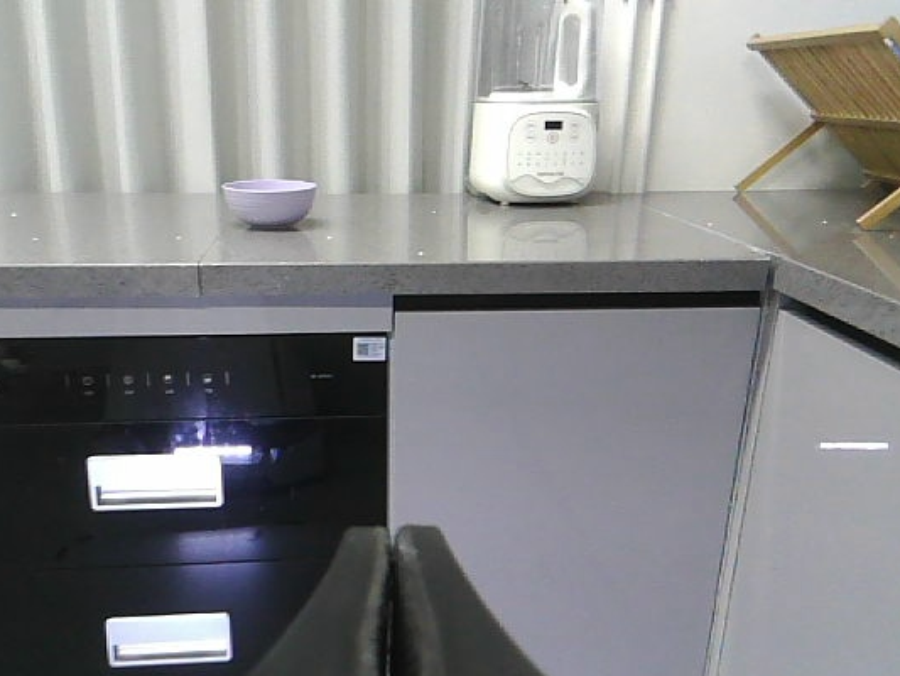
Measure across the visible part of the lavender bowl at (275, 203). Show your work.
Real size ≈ 11.4 cm
Edge pixels: (228, 203), (311, 203)
Apparent size = 311 − 228 = 83 px
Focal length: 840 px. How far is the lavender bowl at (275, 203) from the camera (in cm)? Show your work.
Depth = focal length × real size ÷ apparent size = 840 × 11.4 ÷ 83 = 115.4 cm
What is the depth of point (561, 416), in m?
1.073
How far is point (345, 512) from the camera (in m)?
1.104
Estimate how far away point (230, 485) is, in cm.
107.8
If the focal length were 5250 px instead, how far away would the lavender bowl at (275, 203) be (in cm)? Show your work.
Depth = focal length × real size ÷ apparent size = 5250 × 11.4 ÷ 83 = 721.1 cm
